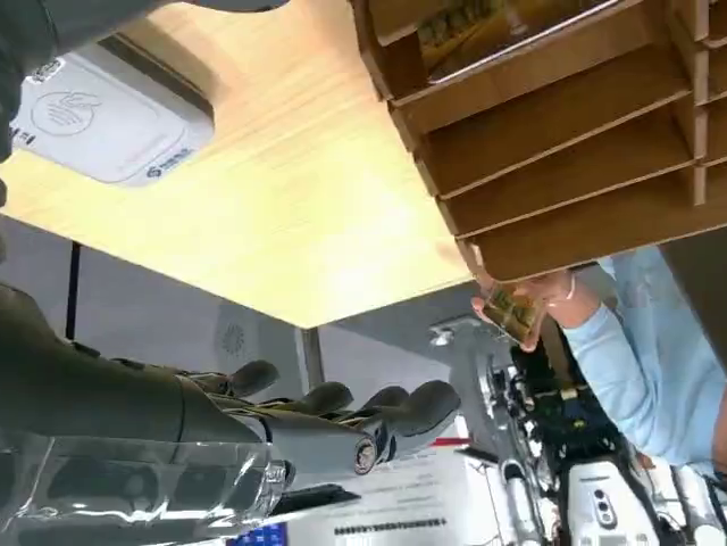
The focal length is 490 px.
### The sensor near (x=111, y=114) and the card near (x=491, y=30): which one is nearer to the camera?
the card

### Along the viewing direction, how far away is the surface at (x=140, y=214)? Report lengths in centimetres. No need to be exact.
39 centimetres

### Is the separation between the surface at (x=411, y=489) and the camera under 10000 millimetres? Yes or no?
yes

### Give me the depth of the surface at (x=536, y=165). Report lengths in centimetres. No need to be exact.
23 centimetres

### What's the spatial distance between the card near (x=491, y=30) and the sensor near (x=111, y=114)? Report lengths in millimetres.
192 millimetres

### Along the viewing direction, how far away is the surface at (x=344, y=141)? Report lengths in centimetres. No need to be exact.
35 centimetres

